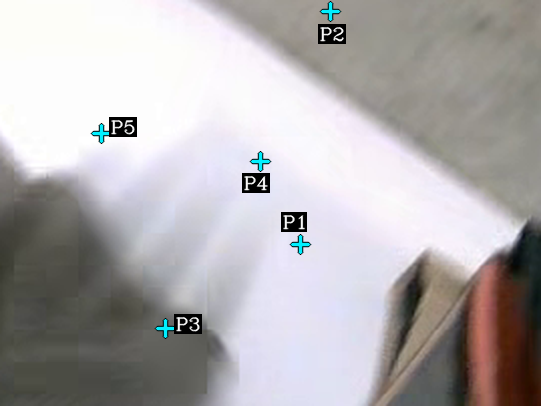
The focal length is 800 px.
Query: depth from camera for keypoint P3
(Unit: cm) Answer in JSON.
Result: {"answer_cm": 30.8}
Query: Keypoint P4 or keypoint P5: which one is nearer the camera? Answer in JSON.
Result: {"answer": "keypoint P5"}
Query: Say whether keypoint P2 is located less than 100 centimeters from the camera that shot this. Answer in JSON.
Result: {"answer": true}
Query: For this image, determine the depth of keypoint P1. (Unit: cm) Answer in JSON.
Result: {"answer_cm": 41.8}
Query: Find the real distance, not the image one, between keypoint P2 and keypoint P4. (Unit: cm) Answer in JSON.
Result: {"answer_cm": 20.3}
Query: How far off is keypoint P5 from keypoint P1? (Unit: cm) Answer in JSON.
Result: {"answer_cm": 11.6}
